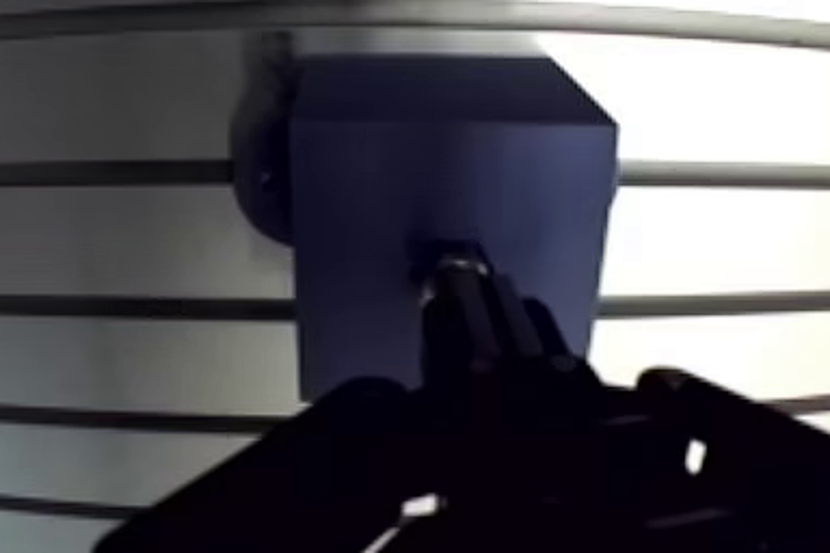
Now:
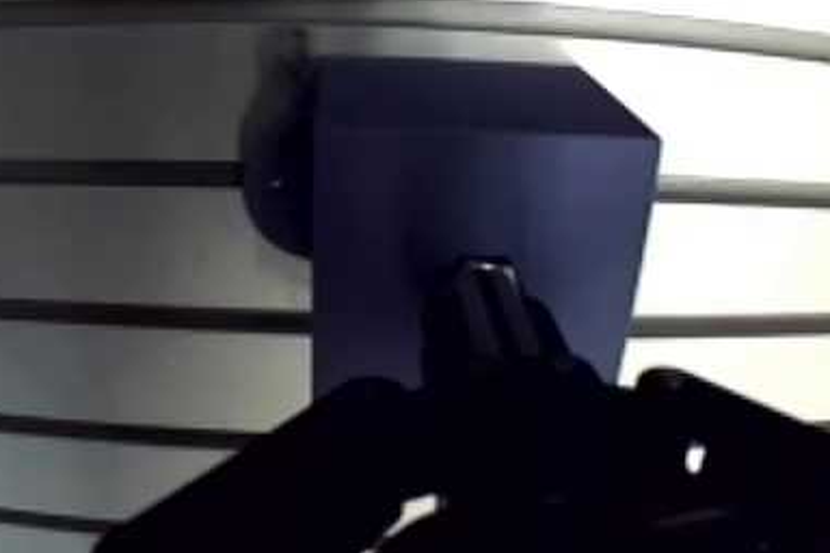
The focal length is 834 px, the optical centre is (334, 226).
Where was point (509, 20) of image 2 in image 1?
[484, 16]
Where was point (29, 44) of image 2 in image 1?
[28, 53]
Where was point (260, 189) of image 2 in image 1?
[250, 184]
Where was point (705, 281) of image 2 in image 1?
[685, 262]
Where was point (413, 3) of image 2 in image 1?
[391, 4]
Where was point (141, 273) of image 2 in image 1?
[142, 267]
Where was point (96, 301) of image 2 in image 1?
[100, 295]
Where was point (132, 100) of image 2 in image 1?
[128, 103]
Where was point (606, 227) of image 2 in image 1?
[571, 213]
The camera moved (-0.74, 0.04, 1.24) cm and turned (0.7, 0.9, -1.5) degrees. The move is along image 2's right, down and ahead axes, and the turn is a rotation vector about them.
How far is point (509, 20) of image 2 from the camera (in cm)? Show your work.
Match in image 1: (484, 16)
Lens distortion: too large to triangulate
Estimated depth ≈ 23.0 cm
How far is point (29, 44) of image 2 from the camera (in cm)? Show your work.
Match in image 1: (28, 53)
Lens distortion: too large to triangulate
Estimated depth ≈ 23.0 cm
